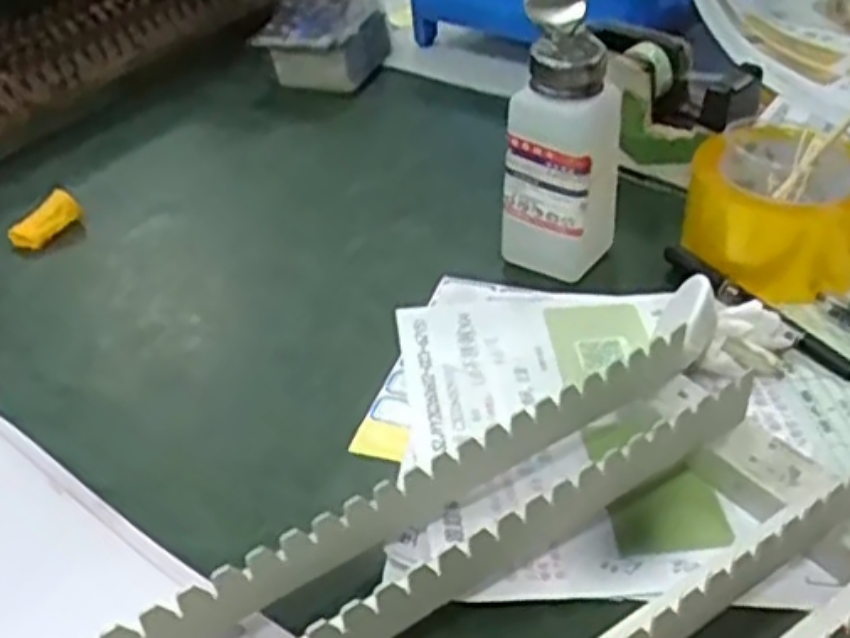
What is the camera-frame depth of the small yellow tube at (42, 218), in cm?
59.6
